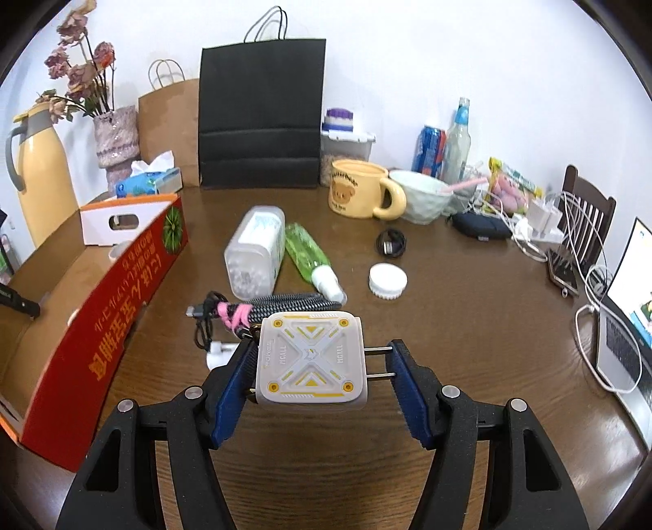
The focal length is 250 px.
### Does the spot at (427, 170) sit beyond the 32 cm mark from the camera?
Yep

### Does the spot at (528, 199) sit beyond the 100 cm mark from the camera?
Nope

### Does the spot at (168, 154) sit beyond the 24 cm mark from the camera?
Yep

### Does the spot at (422, 232) sit beyond the 60 cm mark from the camera?
Nope

